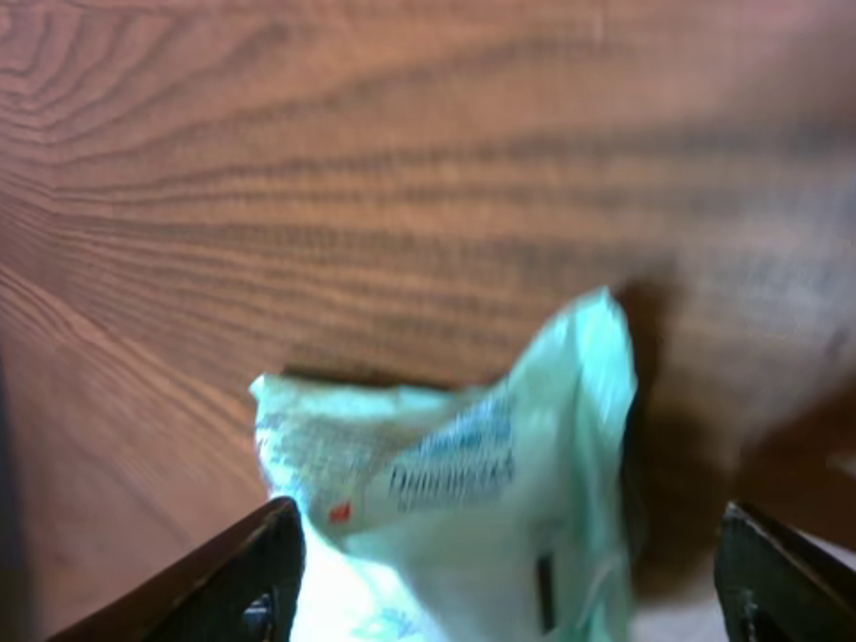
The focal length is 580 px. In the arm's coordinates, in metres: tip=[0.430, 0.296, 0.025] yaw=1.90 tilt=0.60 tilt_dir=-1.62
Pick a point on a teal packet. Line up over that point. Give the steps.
Teal packet: at (450, 487)
Where the gripper would land: (545, 495)
Gap right in the image ≈ -0.018 m
Gap up in the image ≈ -0.002 m
Image right, in the arm's axes = (cos(yaw), sin(yaw)) = (cos(1.90), sin(1.90)) = (-0.323, 0.946)
Image up, in the arm's axes = (-sin(yaw), cos(yaw)) = (-0.946, -0.323)
Move = gap right × image right + gap up × image up = -0.018 × (-0.323, 0.946) + (-0.002) × (-0.946, -0.323) = (0.008, -0.016) m
New position = tip + move = (0.430, 0.296) + (0.008, -0.016) = (0.438, 0.280) m
Distance to move = √(0.008² + (-0.016)²) = 0.018 m
Lined up before the move (within 0.02 m)? 0.018 < 0.02, so yes
